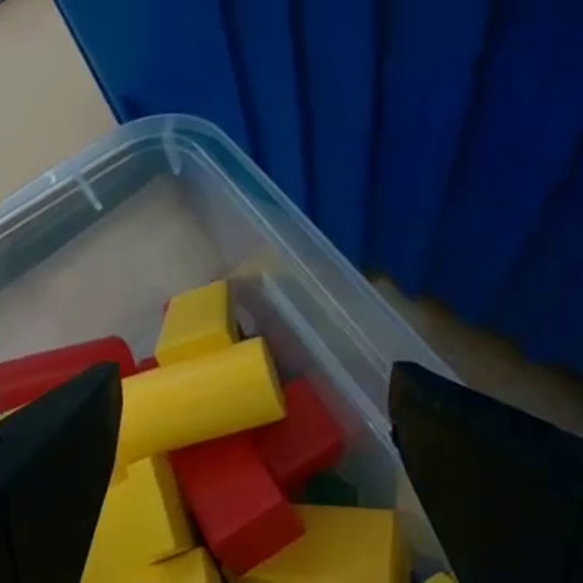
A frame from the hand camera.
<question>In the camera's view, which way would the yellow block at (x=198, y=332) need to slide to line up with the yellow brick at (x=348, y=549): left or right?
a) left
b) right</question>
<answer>b)</answer>
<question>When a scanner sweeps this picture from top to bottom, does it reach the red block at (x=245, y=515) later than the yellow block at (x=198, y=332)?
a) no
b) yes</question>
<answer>b)</answer>
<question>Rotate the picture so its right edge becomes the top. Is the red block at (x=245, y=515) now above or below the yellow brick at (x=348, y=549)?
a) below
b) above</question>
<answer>a)</answer>
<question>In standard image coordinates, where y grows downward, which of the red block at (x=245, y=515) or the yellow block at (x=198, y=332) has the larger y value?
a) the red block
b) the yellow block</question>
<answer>a)</answer>
